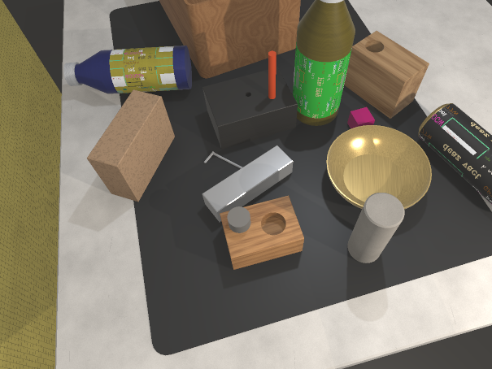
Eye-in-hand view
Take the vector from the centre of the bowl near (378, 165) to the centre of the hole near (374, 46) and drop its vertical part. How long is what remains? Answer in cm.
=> 15.4
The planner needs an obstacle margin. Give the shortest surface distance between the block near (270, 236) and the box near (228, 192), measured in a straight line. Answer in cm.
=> 0.6
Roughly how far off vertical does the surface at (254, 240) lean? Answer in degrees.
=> 90
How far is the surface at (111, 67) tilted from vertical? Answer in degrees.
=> 53
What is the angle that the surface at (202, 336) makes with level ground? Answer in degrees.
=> 0
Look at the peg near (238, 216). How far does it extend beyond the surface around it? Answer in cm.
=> 1.4
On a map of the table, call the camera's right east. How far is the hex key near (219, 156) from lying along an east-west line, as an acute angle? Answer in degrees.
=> 33
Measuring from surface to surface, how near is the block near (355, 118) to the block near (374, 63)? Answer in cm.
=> 2.6
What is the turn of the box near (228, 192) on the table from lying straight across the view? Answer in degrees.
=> 37
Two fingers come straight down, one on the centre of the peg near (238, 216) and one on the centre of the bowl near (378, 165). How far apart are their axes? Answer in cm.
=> 16.6
